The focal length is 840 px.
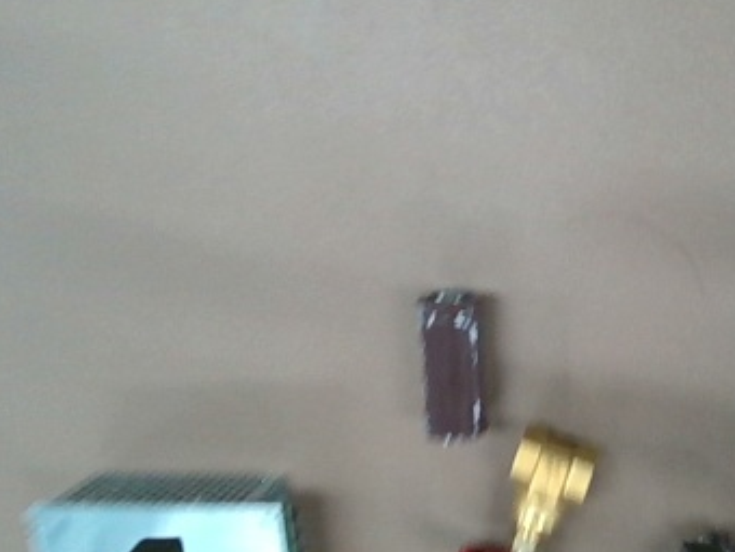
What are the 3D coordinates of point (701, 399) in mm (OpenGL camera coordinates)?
(145, -54, -348)

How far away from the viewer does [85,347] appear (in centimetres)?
44.0

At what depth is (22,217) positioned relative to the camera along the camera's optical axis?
1.437 feet

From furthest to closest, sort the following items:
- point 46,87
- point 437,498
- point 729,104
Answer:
1. point 46,87
2. point 437,498
3. point 729,104

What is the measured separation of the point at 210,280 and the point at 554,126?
0.582ft

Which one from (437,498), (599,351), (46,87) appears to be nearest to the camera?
(599,351)

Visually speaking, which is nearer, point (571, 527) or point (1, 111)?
point (571, 527)

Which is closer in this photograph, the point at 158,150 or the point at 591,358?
the point at 591,358

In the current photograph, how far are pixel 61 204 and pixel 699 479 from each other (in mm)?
327

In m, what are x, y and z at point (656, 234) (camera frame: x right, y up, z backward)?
(0.122, 0.017, -0.343)

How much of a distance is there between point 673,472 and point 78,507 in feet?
0.906

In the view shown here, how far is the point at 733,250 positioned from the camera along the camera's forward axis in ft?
1.094

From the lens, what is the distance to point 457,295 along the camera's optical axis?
14.31 inches

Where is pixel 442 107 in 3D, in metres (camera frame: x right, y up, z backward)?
(0.033, 0.073, -0.362)

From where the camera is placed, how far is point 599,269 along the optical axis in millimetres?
353

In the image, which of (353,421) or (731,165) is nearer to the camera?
(731,165)

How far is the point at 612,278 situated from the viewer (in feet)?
1.154

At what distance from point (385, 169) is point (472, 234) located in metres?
0.048

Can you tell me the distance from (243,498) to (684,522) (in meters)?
0.201

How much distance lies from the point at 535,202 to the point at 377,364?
0.106m

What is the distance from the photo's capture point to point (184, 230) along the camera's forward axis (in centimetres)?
41.2

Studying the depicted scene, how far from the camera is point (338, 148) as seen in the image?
381 mm

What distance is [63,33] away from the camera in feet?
1.355
